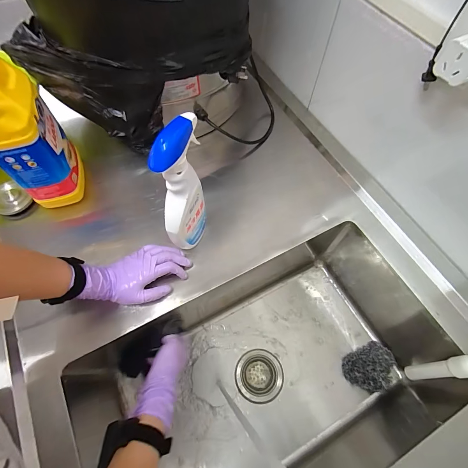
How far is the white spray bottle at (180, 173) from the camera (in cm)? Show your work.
Endpoints: (177, 115), (189, 249)
Real size ≈ 21.8 cm
Size in pixels = √((189 - 177)² + (249 - 115)²) = 135 px
Focal length ≈ 270 px
Distance from the camera = focal length · real size / size in pixels = 270 · 21.8 / 135 = 43.6 cm
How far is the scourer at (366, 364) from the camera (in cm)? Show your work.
Endpoints: (347, 381), (394, 356)
Real size ≈ 12.7 cm
Size in pixels = √((394 - 347)² + (381 - 356)²) = 53 px
Distance from the camera = focal length · real size / size in pixels = 270 · 12.7 / 53 = 64.7 cm
